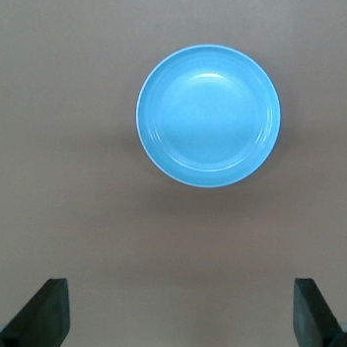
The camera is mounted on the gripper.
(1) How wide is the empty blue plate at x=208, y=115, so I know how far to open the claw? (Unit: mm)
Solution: Best guess: 196 millimeters.
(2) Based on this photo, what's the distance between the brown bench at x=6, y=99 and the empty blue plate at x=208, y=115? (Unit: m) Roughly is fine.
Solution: I'd say 0.29 meters.
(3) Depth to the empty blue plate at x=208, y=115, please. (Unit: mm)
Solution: I'd say 541 millimeters.
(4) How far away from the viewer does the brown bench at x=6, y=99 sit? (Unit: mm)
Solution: Maybe 546 millimeters.
